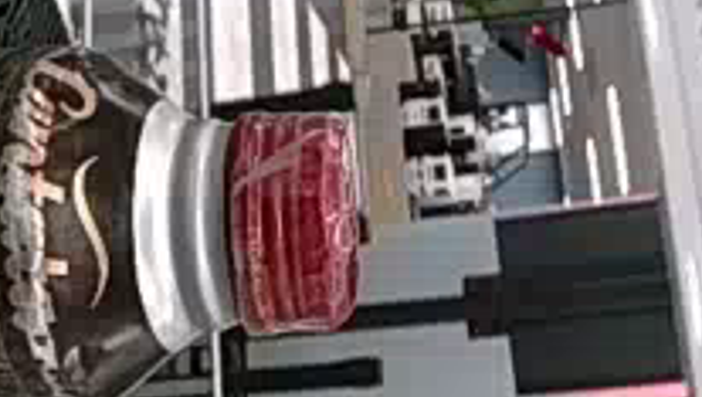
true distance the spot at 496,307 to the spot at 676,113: 0.93 meters
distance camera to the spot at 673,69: 0.38 meters
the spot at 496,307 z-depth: 1.28 meters
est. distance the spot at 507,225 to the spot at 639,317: 0.30 meters
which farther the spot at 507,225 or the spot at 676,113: the spot at 507,225
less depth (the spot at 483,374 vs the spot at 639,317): the spot at 639,317
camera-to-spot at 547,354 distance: 1.33 meters
